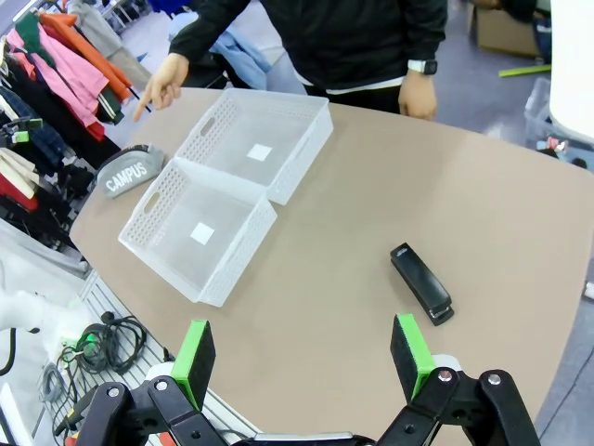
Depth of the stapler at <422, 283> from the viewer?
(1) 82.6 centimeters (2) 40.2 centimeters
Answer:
(2) 40.2 centimeters
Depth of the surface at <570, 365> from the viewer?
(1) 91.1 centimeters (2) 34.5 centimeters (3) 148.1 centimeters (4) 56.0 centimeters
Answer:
(1) 91.1 centimeters
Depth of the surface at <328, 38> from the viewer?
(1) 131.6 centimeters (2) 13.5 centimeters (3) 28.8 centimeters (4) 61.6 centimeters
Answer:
(4) 61.6 centimeters
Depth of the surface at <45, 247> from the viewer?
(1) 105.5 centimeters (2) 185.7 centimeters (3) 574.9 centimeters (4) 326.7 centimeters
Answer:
(2) 185.7 centimeters
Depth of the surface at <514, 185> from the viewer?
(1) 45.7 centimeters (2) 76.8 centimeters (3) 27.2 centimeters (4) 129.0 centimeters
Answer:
(1) 45.7 centimeters
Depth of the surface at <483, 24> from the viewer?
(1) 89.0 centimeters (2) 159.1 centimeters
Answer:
(2) 159.1 centimeters
